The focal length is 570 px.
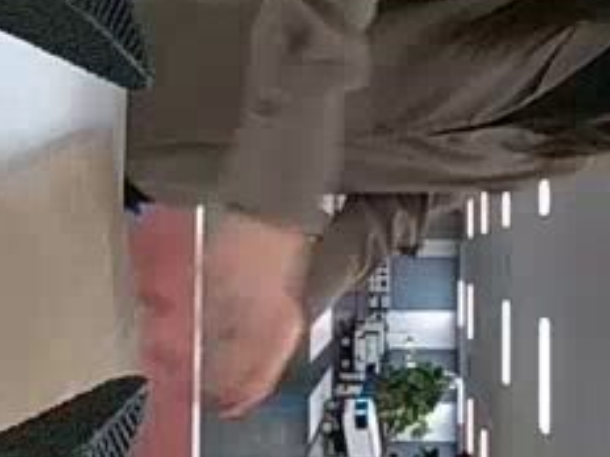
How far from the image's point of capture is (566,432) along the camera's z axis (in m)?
5.229

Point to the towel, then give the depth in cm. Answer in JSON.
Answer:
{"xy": [17, 300], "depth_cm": 45.8}

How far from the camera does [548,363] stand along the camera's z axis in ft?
19.464

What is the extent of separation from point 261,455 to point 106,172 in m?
4.248

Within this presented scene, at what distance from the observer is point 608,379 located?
13.640 feet

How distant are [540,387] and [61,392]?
21.231ft

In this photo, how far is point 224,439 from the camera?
3532 mm

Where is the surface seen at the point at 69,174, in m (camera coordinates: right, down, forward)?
(-0.202, -0.047, 0.524)

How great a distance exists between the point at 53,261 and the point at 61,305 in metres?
0.041

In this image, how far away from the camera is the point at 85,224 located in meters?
0.548

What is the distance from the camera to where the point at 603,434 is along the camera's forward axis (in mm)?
4265

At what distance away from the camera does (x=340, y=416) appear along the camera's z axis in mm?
7642

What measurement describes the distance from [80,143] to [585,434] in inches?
207.98

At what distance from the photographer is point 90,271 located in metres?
0.552

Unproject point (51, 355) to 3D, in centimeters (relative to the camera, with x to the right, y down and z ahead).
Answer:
(-20.6, 10.5, 49.5)
